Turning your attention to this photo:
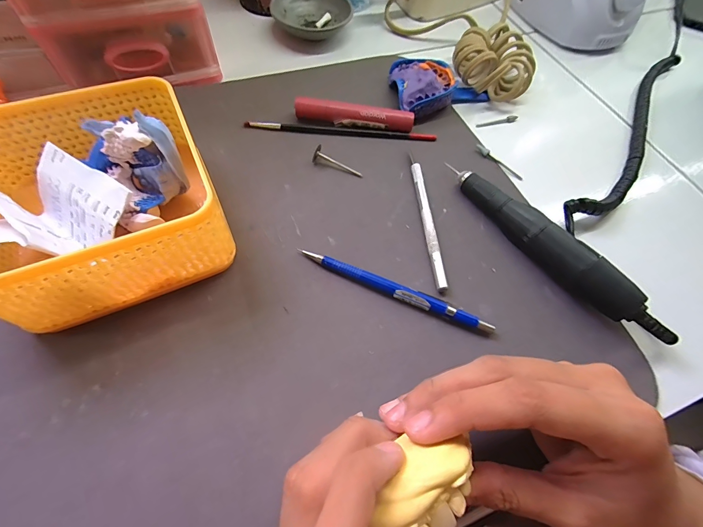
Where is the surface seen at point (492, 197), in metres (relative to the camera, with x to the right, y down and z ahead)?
(0.106, -0.050, 0.251)

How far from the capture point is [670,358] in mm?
223

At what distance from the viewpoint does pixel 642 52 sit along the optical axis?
0.439 m

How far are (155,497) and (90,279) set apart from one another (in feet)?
0.385

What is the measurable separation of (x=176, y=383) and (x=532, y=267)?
25.0cm

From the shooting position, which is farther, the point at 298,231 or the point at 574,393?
the point at 298,231

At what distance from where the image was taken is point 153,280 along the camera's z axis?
20.1 centimetres

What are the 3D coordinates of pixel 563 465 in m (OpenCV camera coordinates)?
(0.090, 0.086, 0.141)

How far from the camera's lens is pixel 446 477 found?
11.4cm

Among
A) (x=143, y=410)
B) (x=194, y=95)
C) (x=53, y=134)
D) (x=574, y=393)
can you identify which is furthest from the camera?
(x=194, y=95)

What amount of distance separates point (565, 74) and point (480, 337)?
35.7 cm

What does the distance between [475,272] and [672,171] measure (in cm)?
24.4

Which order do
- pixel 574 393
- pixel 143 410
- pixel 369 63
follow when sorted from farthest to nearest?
pixel 369 63, pixel 143 410, pixel 574 393

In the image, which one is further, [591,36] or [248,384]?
[591,36]

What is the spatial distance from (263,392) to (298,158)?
7.34 inches

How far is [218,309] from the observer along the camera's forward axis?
0.711 feet

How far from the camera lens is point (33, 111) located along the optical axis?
0.700ft

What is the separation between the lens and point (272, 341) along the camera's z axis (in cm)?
20.8

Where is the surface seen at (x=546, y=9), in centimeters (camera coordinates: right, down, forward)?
(23.5, -30.6, 40.2)

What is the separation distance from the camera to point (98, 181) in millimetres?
198

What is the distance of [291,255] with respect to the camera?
23.8cm

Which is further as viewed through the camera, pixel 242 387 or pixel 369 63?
pixel 369 63

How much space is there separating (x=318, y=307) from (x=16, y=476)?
17.7cm
